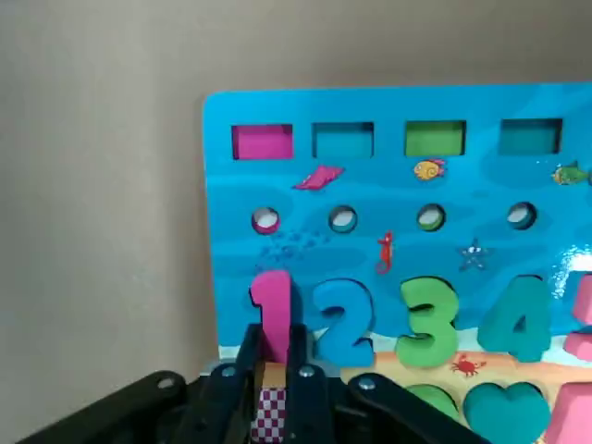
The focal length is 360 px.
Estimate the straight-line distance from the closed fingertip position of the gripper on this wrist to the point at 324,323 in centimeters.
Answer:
2.2

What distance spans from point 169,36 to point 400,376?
0.587ft

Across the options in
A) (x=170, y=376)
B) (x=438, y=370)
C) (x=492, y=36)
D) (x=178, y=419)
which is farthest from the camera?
(x=438, y=370)

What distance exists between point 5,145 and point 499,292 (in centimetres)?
22.6

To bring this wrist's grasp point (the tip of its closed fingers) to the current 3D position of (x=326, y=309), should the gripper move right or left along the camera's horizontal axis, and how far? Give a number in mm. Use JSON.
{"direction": "right", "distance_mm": 21}

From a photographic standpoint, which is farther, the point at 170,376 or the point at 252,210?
the point at 252,210

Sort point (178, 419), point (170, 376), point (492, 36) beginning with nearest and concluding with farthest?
1. point (178, 419)
2. point (170, 376)
3. point (492, 36)

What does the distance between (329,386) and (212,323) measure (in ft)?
0.257

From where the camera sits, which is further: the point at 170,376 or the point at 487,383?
the point at 487,383

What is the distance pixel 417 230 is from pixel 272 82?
0.087 metres

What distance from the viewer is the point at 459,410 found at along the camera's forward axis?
0.169 m

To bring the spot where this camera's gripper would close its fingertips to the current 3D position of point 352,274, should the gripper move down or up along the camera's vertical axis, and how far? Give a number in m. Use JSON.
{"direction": "up", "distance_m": 0.030}

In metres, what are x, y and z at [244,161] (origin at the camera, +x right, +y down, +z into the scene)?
(-0.022, -0.027, 0.148)

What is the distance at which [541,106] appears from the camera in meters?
0.142

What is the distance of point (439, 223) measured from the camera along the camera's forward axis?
0.154 m

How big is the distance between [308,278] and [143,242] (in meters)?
0.076

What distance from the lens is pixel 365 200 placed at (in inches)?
5.92

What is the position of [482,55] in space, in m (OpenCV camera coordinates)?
(0.075, -0.070, 0.144)

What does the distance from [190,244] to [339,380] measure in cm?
8.9

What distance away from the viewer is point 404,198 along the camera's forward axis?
5.91 inches

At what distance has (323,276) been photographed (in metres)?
0.157

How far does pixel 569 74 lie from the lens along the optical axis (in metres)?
0.145

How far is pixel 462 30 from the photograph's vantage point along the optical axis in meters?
0.142

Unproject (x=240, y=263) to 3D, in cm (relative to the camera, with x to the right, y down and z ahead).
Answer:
(-2.5, 1.6, 15.6)

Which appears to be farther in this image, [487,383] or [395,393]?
[487,383]

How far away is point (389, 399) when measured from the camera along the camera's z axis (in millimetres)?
95

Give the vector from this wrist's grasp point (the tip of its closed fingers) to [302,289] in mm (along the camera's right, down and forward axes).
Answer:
(11, -23, 2)
